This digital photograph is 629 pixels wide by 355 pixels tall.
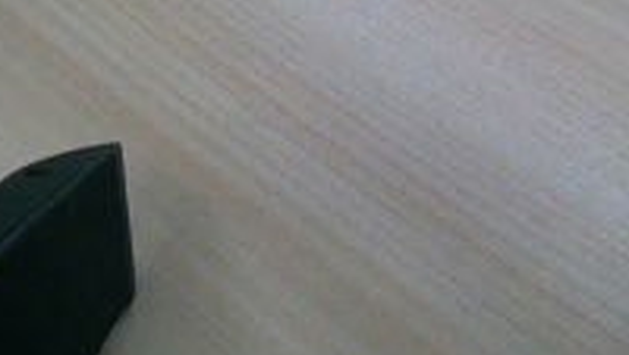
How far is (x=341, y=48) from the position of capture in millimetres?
117

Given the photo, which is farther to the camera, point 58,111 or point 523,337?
point 58,111

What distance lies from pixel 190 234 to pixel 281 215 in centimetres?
1.4

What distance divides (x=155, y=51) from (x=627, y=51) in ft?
0.267

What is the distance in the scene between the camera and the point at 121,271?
0.088m

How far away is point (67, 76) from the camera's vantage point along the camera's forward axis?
121 millimetres

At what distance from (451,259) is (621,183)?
0.097 feet

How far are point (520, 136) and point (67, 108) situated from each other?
75 mm

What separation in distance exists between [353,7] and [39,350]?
0.076m

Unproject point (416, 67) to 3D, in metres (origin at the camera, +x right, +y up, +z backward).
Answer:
(0.018, 0.019, -0.114)

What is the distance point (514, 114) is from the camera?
0.358ft

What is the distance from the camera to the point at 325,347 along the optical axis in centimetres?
10.0

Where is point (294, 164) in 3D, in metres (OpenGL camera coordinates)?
(-0.003, 0.002, -0.110)

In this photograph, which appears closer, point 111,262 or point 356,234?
point 111,262

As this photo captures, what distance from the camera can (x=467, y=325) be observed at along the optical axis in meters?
0.098

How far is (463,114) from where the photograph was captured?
4.33 inches

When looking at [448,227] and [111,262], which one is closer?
[111,262]

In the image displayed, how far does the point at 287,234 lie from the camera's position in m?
0.106

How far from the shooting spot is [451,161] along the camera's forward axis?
0.107 metres

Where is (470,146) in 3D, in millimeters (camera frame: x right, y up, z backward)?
(25, 5, -108)
